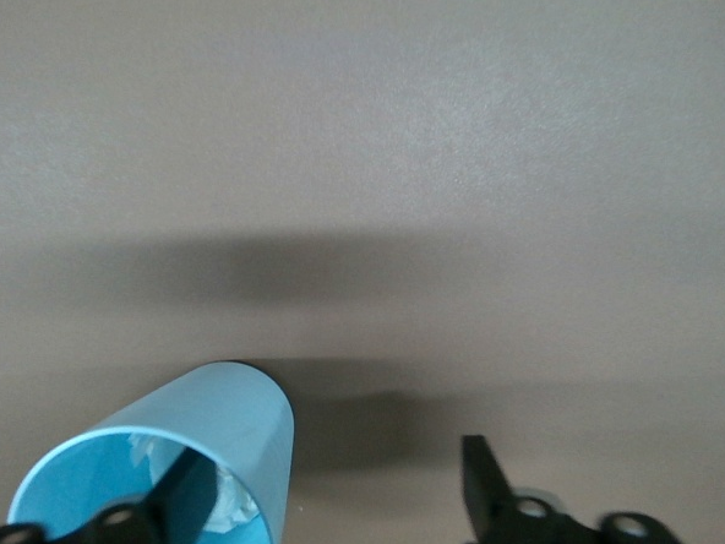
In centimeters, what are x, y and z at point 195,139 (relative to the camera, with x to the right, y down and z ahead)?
(-6.6, -5.3, 18.8)

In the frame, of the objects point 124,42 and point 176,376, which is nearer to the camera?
point 124,42

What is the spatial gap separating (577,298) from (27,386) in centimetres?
23.9

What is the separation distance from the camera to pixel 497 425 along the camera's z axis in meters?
0.202

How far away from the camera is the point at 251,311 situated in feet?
0.651

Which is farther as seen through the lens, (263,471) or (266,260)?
(266,260)

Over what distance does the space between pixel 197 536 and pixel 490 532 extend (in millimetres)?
86

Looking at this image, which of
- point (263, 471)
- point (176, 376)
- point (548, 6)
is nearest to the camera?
point (263, 471)

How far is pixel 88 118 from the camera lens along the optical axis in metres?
0.189

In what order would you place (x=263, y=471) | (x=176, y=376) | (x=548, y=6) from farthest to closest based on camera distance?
(x=176, y=376) > (x=548, y=6) > (x=263, y=471)

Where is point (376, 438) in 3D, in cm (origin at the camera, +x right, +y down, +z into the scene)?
(0.6, 7.2, 20.5)

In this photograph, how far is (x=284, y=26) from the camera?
0.180 m

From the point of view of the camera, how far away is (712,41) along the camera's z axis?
0.175 m

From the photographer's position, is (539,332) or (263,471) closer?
(263,471)

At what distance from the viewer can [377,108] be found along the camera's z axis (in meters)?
0.184

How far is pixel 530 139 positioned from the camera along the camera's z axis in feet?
0.601

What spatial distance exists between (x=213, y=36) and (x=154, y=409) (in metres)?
0.138

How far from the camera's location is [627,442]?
201 mm

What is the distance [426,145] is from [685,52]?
103mm

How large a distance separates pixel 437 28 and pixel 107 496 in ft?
0.697

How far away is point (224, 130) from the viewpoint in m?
0.187

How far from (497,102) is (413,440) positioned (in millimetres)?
144

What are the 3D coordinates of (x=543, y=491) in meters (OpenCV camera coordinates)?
(0.080, 0.097, 0.206)
